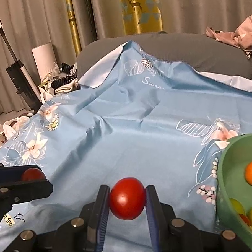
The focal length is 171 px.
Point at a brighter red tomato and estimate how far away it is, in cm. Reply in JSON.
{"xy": [127, 202], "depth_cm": 10.6}
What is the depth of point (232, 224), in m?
0.15
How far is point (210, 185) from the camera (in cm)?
22.6
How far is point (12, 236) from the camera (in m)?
0.21
